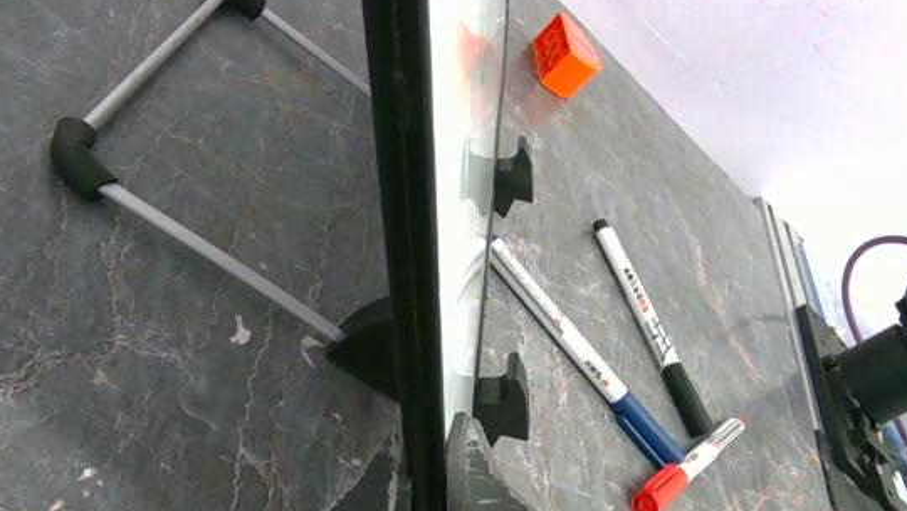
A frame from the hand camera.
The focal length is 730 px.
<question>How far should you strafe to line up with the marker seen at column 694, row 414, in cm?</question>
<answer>right 13.5 centimetres</answer>
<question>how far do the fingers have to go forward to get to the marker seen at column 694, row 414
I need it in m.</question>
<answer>0.132 metres</answer>
